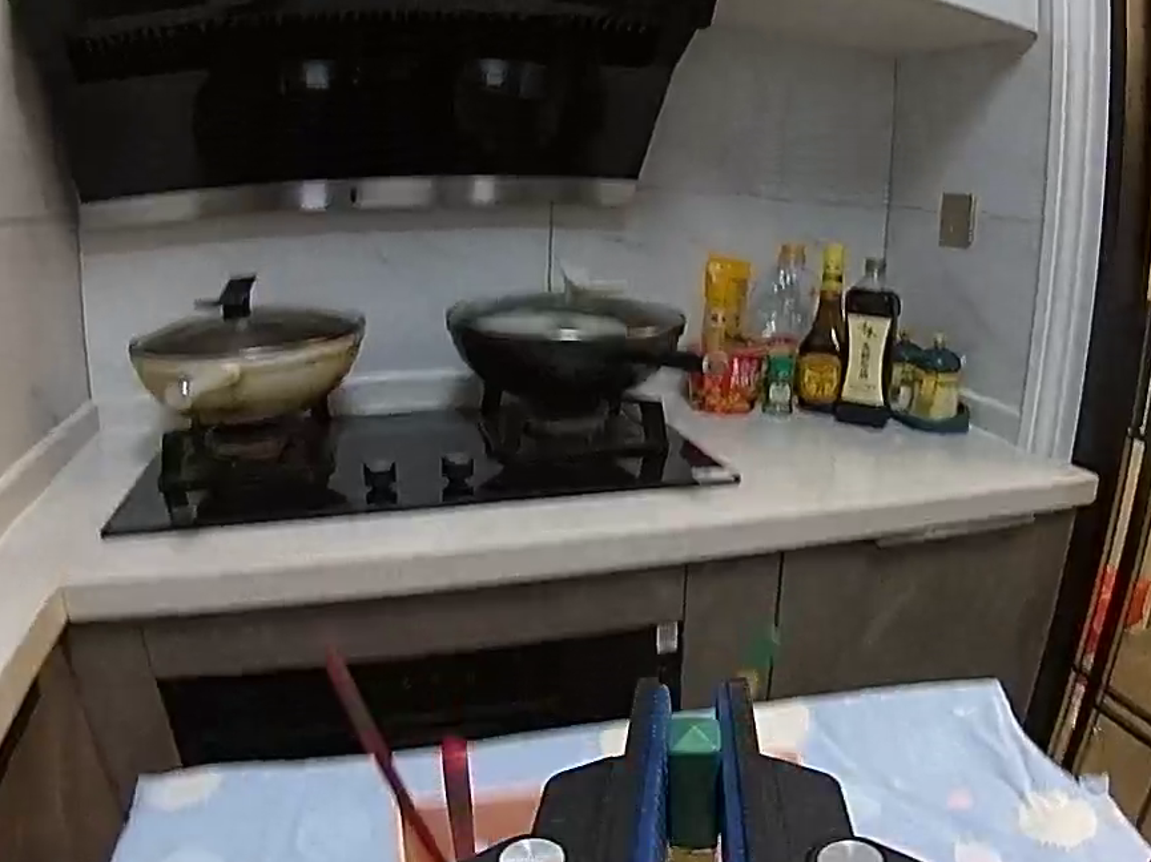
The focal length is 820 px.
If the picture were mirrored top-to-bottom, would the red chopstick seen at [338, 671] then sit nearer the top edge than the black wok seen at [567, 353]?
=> Yes
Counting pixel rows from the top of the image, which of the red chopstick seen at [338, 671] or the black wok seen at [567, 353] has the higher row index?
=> The red chopstick
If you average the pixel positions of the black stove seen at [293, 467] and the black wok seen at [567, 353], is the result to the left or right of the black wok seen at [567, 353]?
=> Left
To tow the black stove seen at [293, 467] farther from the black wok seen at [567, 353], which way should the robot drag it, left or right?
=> Left
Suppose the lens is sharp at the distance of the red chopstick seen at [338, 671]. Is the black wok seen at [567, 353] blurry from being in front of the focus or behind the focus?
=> Behind the focus
